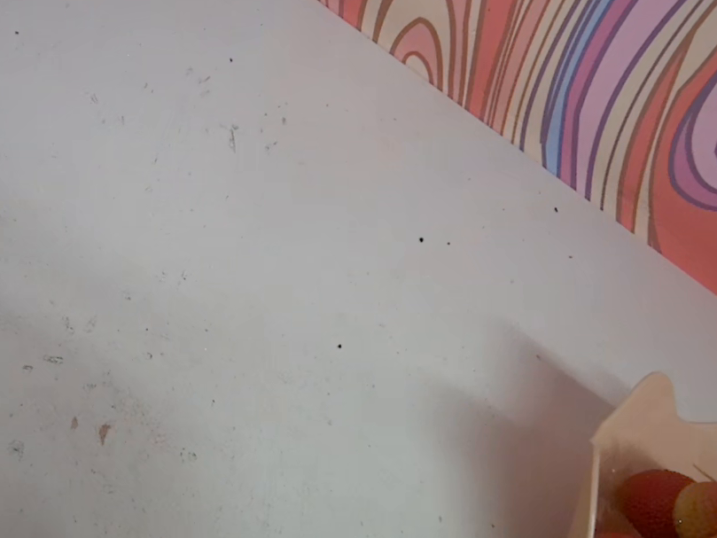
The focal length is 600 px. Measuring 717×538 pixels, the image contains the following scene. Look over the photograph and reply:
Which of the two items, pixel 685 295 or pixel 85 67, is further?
pixel 685 295

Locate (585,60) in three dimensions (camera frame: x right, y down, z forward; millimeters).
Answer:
(176, -160, 594)

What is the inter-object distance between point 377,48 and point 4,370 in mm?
420

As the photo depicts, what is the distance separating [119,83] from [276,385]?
18.3 centimetres

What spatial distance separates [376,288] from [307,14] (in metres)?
0.240

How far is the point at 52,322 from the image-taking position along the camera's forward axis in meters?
0.225

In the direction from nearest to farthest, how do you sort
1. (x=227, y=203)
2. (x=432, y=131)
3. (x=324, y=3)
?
(x=227, y=203) < (x=432, y=131) < (x=324, y=3)

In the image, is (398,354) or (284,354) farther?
(398,354)

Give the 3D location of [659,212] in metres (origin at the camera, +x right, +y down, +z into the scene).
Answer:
(0.269, -0.046, 0.682)

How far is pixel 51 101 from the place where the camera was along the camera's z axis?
28.7cm

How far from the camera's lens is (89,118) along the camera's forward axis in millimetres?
297

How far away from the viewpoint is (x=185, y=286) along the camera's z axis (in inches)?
11.06

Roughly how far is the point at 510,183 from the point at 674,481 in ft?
0.864

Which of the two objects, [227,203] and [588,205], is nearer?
[227,203]

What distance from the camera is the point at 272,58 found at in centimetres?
43.5

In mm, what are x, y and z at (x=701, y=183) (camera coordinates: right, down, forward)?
(292, -68, 662)

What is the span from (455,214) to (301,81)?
0.468ft

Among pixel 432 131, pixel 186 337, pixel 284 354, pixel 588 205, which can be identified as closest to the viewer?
pixel 186 337

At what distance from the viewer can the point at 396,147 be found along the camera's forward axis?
474mm

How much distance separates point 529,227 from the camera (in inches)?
20.97

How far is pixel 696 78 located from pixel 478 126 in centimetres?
17.2

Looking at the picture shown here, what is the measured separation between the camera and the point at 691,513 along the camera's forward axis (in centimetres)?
30.8

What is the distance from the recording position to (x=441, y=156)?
507 millimetres
